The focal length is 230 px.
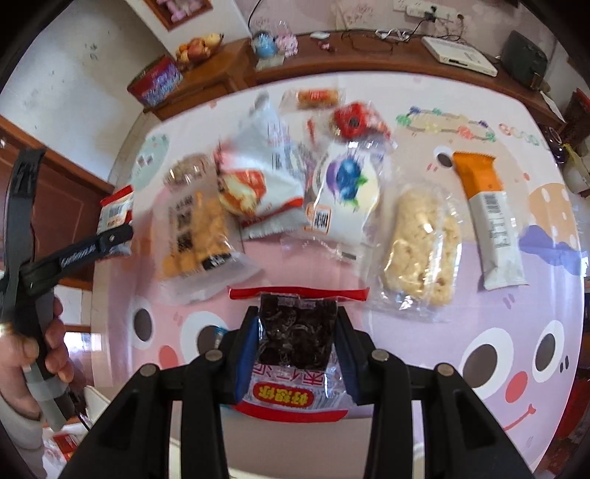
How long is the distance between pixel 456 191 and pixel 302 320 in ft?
0.60

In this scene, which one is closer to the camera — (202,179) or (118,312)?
(202,179)

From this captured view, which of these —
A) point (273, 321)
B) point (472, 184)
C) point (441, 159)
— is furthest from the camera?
point (441, 159)

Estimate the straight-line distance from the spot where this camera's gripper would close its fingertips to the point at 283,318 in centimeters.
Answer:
1.9

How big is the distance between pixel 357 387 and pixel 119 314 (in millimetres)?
326

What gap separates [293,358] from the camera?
109 mm

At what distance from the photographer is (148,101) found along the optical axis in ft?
2.19

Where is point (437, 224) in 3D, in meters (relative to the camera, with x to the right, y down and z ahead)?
(0.104, -0.021, 0.141)

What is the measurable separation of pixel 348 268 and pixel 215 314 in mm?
130

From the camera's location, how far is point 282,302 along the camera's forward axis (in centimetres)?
11.4

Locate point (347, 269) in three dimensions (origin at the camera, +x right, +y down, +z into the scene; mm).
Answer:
(42, 13, 180)

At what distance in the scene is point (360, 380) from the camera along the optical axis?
0.07 m

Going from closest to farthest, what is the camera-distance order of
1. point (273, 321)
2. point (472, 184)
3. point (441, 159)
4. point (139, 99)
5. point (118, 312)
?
1. point (273, 321)
2. point (472, 184)
3. point (441, 159)
4. point (118, 312)
5. point (139, 99)

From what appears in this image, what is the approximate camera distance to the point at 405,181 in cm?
18.2

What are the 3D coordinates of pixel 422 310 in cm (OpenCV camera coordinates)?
(10.1, 4.5, 15.7)

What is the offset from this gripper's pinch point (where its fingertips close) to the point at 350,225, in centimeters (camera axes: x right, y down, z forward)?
(3.9, -5.7, 3.0)

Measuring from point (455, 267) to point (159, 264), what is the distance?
25.6cm

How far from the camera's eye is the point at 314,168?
0.511 ft

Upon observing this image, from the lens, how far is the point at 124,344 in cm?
22.9

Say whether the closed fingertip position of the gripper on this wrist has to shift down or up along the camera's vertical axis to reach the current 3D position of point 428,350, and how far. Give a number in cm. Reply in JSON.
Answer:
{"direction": "down", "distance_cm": 4.2}

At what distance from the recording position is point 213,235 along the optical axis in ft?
0.56

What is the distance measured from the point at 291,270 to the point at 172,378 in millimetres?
136

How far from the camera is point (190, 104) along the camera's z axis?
765mm

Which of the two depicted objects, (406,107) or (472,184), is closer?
(472,184)

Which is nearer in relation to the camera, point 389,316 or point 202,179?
point 389,316

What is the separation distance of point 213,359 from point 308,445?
160 mm

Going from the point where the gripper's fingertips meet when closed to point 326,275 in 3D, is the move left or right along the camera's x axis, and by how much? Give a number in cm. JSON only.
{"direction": "right", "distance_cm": 2.4}
